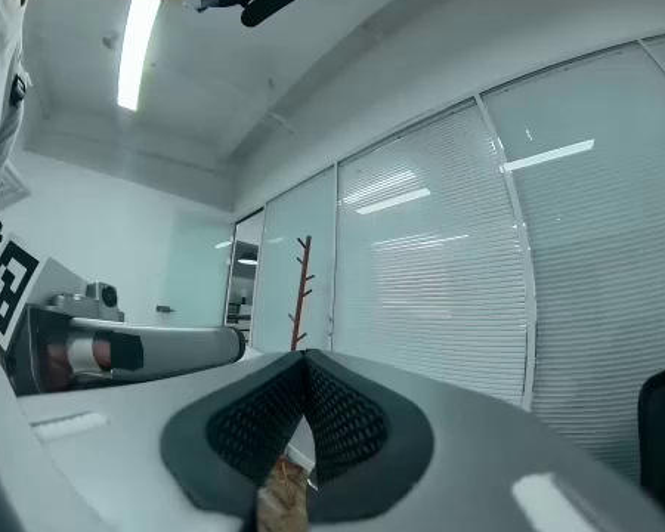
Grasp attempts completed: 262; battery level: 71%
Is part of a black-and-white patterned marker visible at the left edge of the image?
Yes, it is partly visible.
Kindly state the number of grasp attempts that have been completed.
A total of 262 grasp attempts have been completed.
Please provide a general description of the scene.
The photograph shows an indoor, office-like room seen through a wide-angle camera, with dark, textured gripper fingers in the foreground. Glass partitions with horizontal stripes run along the right side, and a reddish-brown stand with pegs is positioned before them. A white wall, an open doorway and a ceiling light are also visible.
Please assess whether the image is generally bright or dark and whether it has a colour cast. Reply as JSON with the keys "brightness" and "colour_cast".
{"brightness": "bright", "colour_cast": "cool blue-green"}
Checking: how far is the coat stand at [302, 291] from the spot at [430, 121]?
1.42 m
